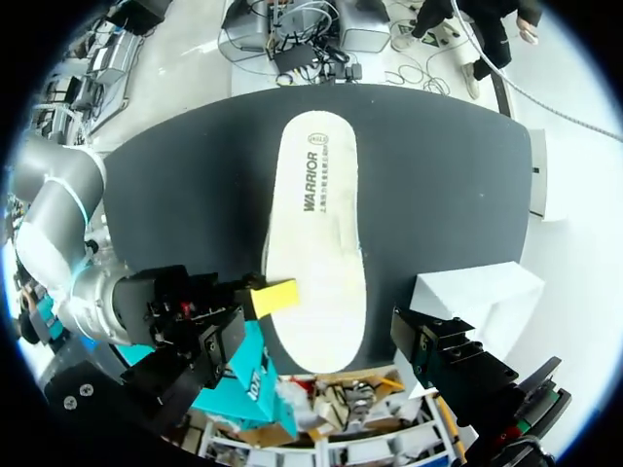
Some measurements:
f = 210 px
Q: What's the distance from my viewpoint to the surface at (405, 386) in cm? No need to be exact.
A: 38 cm, roughly.
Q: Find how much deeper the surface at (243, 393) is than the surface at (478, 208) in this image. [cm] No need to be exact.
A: 6 cm.
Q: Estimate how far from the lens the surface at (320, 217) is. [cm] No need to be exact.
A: 16 cm, roughly.
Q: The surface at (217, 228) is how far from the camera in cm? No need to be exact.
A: Looks like 35 cm.
